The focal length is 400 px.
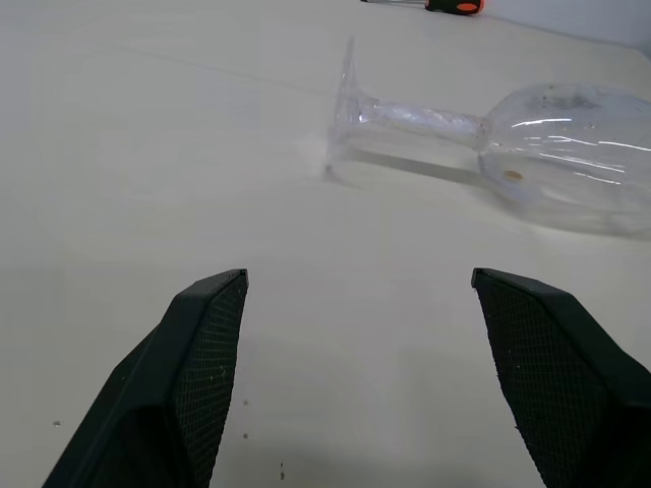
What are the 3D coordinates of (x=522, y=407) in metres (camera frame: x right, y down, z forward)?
(0.039, 0.032, 0.079)

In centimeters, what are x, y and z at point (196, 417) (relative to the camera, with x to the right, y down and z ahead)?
(-2.1, 2.8, 6.5)

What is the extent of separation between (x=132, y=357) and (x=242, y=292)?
0.038 m

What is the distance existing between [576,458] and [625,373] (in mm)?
16

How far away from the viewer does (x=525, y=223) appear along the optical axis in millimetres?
241

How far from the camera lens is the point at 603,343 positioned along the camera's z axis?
66 millimetres

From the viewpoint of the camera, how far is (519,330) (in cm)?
8.2

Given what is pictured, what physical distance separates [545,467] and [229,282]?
7.0cm

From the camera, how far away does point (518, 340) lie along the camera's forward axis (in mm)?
82

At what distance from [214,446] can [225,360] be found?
1.6cm

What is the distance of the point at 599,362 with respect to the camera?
62mm

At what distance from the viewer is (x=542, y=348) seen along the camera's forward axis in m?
0.074

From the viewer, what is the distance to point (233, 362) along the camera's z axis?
8.9 centimetres

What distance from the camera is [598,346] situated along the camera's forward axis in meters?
0.065

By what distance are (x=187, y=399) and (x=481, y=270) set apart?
7.3cm

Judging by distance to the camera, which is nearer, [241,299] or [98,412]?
[98,412]

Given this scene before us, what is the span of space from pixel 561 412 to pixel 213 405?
0.060m

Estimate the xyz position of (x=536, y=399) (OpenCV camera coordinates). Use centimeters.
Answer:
(3.9, 2.9, 7.5)

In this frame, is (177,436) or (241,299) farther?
(241,299)

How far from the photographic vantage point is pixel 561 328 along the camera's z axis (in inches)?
2.72
